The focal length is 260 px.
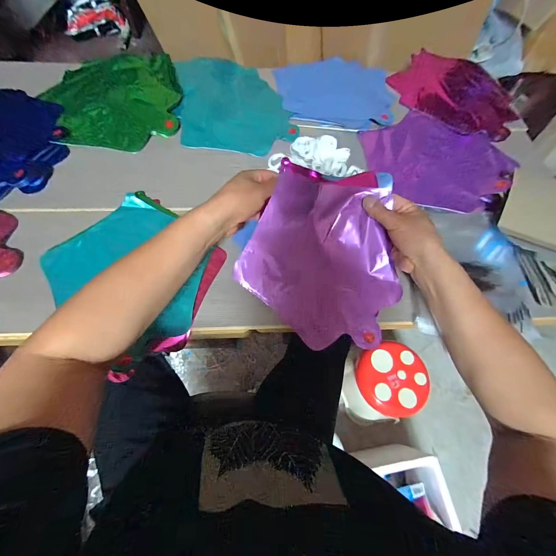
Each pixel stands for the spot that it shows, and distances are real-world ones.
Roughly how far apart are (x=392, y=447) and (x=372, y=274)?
965 mm

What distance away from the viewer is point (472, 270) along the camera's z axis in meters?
0.397

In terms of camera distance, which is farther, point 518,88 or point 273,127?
point 518,88

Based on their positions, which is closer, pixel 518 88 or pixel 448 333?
pixel 448 333

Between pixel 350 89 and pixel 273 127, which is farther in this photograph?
pixel 350 89

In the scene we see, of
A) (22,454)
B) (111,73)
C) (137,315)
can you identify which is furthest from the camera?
(111,73)

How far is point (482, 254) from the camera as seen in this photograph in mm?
419

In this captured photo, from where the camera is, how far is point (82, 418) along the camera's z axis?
0.236 metres

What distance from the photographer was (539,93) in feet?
3.560

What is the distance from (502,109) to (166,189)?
0.815m

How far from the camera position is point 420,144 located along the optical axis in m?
0.527

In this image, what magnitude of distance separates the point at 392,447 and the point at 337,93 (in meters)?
1.186

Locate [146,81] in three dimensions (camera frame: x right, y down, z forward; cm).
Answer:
(-28.5, -42.5, 56.1)

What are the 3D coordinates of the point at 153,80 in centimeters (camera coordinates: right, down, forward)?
(-26.8, -42.6, 56.0)

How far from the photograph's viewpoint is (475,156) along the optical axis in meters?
0.494

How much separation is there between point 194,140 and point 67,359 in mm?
423

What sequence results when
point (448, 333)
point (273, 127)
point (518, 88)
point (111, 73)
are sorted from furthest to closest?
point (518, 88), point (111, 73), point (273, 127), point (448, 333)

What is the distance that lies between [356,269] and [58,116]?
63.7cm

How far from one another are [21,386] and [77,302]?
0.243ft

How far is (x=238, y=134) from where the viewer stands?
51.0 cm

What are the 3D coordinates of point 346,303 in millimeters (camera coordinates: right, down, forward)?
(98, 37, 372)

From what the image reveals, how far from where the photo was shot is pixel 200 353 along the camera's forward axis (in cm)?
106.6

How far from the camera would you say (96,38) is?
854 mm
